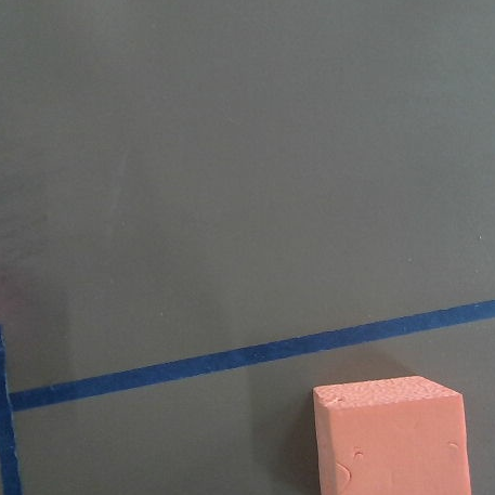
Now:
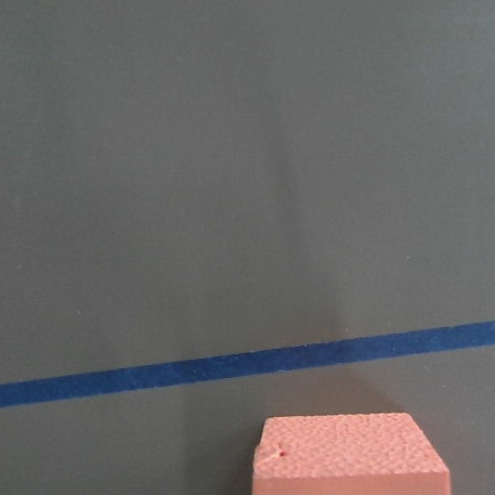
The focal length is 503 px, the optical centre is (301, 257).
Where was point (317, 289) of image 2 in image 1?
[345, 287]
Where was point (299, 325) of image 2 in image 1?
[333, 315]
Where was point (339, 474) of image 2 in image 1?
[388, 403]
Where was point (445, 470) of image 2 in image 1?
[459, 394]
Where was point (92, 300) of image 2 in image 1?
[172, 305]
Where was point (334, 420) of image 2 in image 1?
[366, 383]
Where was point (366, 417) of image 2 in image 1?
[389, 380]
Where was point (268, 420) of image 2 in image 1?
[315, 388]
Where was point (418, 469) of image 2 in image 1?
[441, 395]
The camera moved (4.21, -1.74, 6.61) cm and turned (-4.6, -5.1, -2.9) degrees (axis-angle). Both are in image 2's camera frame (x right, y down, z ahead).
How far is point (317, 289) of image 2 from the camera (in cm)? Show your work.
In image 1: (345, 287)
Lens distortion: small
Corrected for the turn = (345, 287) rotated by (4.6, 5.1, 2.9) degrees = (390, 250)
Disparity in x = 390 − 317 = 73 px
Pixels from centre = 390 − 301 = 89 px
Depth = (focal length × move right − pixels from centre × move ahead) ÷ disparity = (503 × 4.21 − 89 × 6.61) ÷ 73 = (2117.63 − 588.29) ÷ 73 = 1529.34 ÷ 73 = 20.9 cm
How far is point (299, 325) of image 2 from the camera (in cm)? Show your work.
In image 1: (333, 315)
Lens distortion: small
Corrected for the turn = (333, 315) rotated by (4.6, 5.1, 2.9) degrees = (376, 277)
Disparity in x = 376 − 299 = 77 px
Pixels from centre = 376 − 301 = 75 px
Depth = (focal length × move right − pixels from centre × move ahead) ÷ disparity = (503 × 4.21 − 75 × 6.61) ÷ 77 = (2117.63 − 495.75) ÷ 77 = 1621.88 ÷ 77 = 21.1 cm
